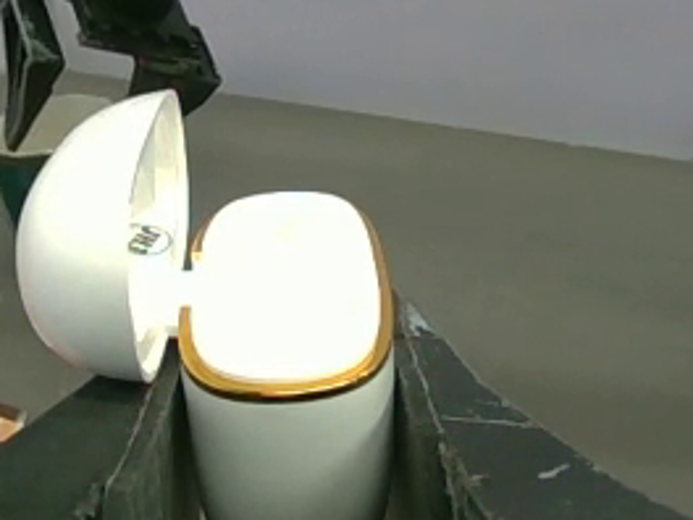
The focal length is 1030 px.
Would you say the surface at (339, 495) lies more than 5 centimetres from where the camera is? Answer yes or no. Yes
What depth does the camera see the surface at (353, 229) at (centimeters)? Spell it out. Thirteen centimetres
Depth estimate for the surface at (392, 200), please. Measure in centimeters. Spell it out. Seventy-four centimetres
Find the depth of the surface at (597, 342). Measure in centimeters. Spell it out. Sixty-one centimetres
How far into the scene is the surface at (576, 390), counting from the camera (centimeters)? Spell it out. Fifty-eight centimetres
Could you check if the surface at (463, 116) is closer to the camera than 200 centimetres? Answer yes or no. Yes
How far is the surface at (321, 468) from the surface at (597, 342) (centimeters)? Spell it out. Fifty-two centimetres
